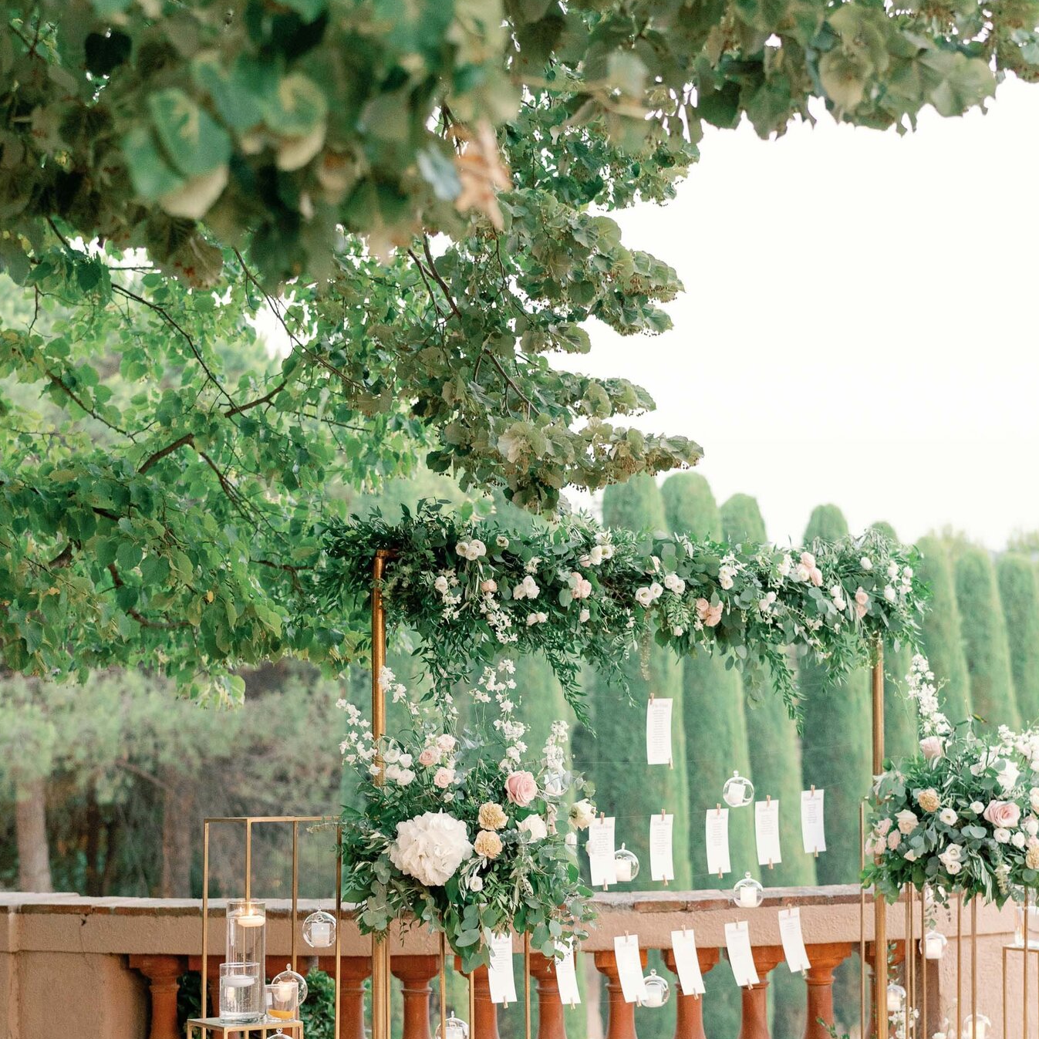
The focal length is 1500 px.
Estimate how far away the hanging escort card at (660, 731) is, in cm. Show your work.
Endpoints: (659, 698), (659, 764)
Actual size ≈ 20.4 cm
Apparent size = 764 - 698 = 66 px
Depth = focal length · actual size / apparent size = 1500 · 20.4 / 66 = 463.6 cm
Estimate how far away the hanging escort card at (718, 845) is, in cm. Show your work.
Endpoints: (716, 807), (719, 875)
Actual size ≈ 21.7 cm
Apparent size = √((719 - 716)² + (875 - 807)²) = 68 px
Depth = focal length · actual size / apparent size = 1500 · 21.7 / 68 = 478.7 cm
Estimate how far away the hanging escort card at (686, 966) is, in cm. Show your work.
Endpoints: (680, 929), (693, 995)
Actual size ≈ 22.8 cm
Apparent size = √((693 - 680)² + (995 - 929)²) = 67 px
Depth = focal length · actual size / apparent size = 1500 · 22.8 / 67 = 510.4 cm
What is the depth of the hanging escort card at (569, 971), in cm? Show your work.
Endpoints: (561, 941), (570, 1005)
Actual size ≈ 20.2 cm
Apparent size = √((570 - 561)² + (1005 - 941)²) = 65 px
Depth = focal length · actual size / apparent size = 1500 · 20.2 / 65 = 466.2 cm
